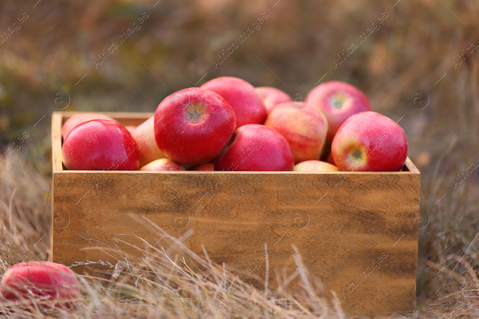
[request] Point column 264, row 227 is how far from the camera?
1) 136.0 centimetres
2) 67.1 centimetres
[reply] 2) 67.1 centimetres
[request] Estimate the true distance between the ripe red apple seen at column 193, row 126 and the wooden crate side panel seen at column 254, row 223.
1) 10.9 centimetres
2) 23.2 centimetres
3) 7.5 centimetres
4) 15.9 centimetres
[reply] 1) 10.9 centimetres
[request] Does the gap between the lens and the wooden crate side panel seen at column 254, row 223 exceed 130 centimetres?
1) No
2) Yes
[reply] 1) No
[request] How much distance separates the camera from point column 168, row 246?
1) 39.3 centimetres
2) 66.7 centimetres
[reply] 2) 66.7 centimetres
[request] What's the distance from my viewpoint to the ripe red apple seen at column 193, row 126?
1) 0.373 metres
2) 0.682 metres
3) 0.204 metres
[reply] 2) 0.682 metres
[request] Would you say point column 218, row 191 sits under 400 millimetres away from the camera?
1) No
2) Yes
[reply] 1) No
